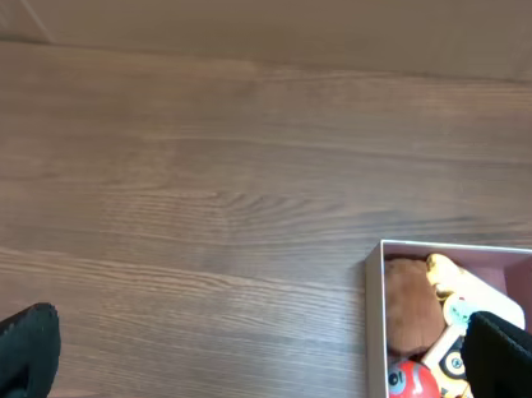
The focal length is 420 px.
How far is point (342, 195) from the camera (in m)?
0.616
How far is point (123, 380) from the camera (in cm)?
51.1
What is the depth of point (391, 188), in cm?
62.1
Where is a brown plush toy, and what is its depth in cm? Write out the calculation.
Pixel: (413, 316)
Edge pixels: (412, 261), (416, 354)
Size in the image = sqrt((416 - 412)^2 + (354 - 261)^2) = 93 px
Actual size: about 10.5 cm
Depth = focal length * actual size / size in the image = 420 * 10.5 / 93 = 47.4 cm
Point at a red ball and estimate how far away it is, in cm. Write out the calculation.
Pixel: (411, 382)
Edge pixels: (388, 383), (436, 383)
Size in the image = 436 - 388 = 48 px
Actual size: about 5.1 cm
Depth = focal length * actual size / size in the image = 420 * 5.1 / 48 = 44.6 cm
